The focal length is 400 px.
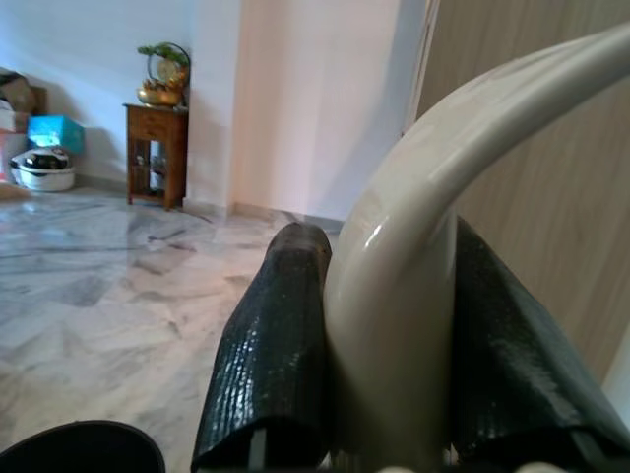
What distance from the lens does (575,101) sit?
87 millimetres

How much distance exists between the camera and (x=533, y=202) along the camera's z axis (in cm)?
66.6

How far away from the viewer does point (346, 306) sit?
62 mm

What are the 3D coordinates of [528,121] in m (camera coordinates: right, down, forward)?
(0.047, -0.024, 0.089)

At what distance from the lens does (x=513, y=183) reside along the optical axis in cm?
66.4

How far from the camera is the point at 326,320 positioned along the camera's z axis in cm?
6.4

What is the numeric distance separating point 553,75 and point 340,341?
71mm

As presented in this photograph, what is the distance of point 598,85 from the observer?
0.085 m

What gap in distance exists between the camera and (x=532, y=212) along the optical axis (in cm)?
67.1

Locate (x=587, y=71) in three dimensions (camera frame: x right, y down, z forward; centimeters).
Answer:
(5.5, -3.2, 8.2)

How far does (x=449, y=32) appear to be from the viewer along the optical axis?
0.648 metres

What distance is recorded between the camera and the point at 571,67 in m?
0.082

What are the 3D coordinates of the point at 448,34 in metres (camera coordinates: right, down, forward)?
(0.215, -0.317, 0.650)
